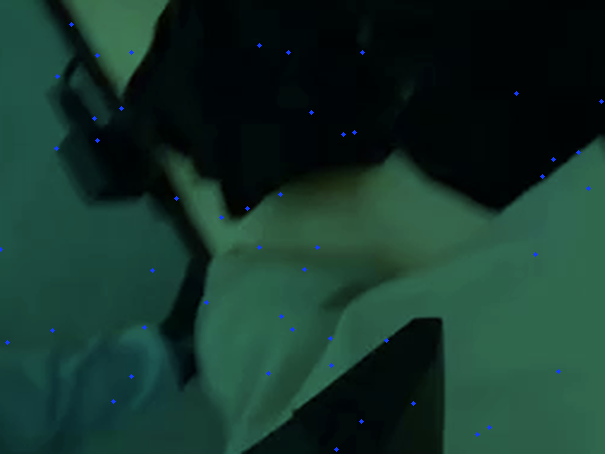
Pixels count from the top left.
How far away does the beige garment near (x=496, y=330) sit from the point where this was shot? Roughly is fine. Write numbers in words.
Thirty-two centimetres.
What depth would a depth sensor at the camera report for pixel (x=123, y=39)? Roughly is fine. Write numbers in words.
Fifty-seven centimetres.
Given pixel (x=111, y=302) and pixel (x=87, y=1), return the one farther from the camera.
Pixel (x=111, y=302).
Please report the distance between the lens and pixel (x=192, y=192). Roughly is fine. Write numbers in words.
Fifty-five centimetres.
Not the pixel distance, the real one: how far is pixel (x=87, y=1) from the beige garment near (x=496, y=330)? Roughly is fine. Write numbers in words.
Forty-one centimetres.
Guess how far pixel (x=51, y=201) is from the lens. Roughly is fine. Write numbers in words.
One hundred eighty-nine centimetres.
